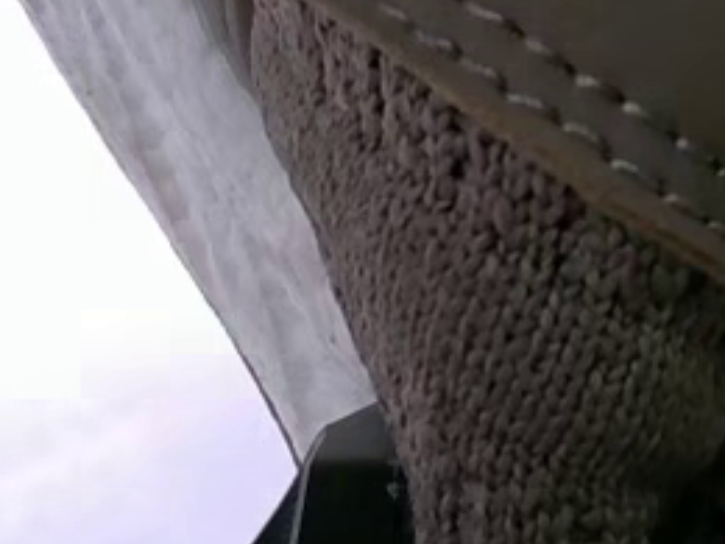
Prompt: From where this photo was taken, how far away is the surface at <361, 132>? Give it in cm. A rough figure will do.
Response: 7 centimetres

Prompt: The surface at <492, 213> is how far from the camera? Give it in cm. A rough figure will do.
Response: 6 centimetres

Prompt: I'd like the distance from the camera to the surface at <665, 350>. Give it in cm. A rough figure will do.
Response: 6 centimetres

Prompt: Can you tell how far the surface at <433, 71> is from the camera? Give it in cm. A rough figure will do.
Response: 6 centimetres

